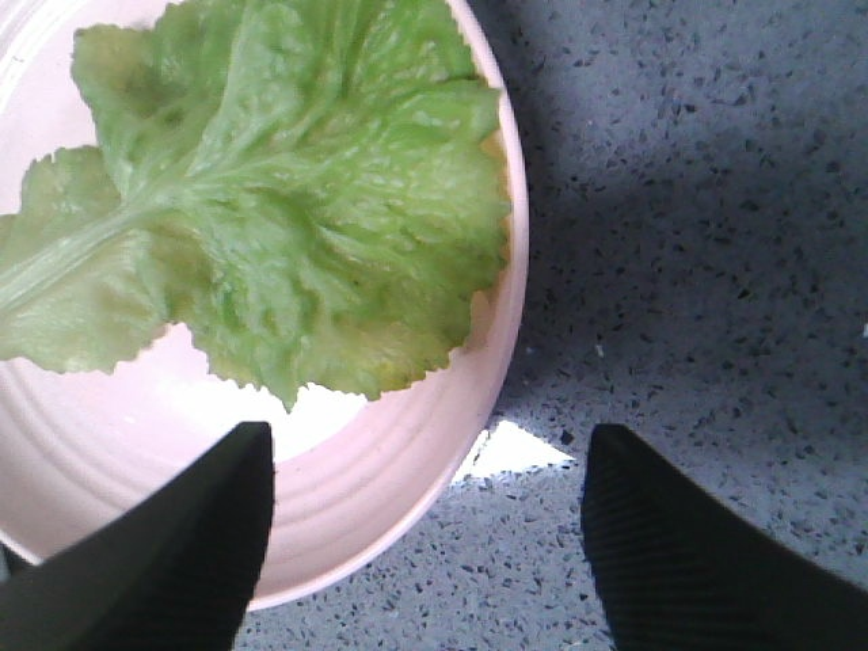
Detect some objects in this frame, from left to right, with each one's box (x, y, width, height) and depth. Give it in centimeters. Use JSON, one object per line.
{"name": "green lettuce leaf", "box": [0, 0, 507, 407], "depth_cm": 15.6}
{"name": "pink bowl", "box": [0, 0, 528, 609], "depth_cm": 19.8}

